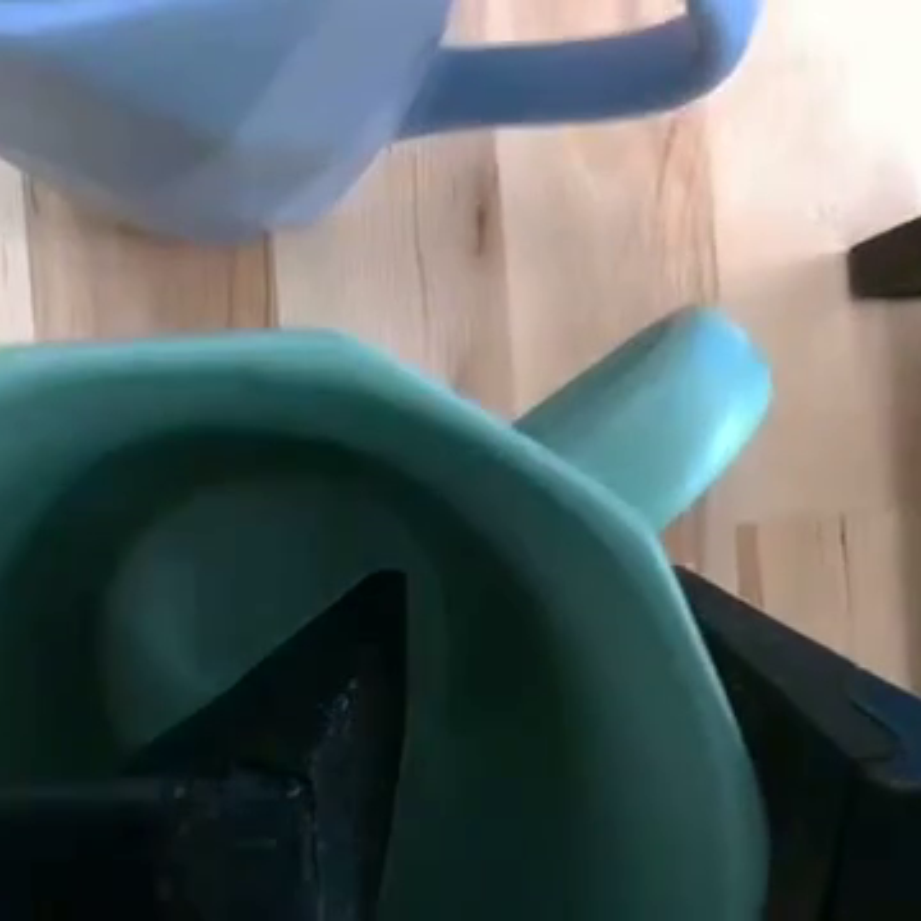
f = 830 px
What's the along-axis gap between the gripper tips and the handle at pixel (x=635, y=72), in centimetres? Around 2.4 cm forward.
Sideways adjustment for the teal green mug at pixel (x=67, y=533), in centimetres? Just about 5.8 cm to the left.
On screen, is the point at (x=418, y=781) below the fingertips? Yes.
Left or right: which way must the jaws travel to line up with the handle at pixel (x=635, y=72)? Hmm, right.
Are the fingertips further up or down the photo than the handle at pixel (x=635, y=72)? In the photo, the fingertips appear further down.
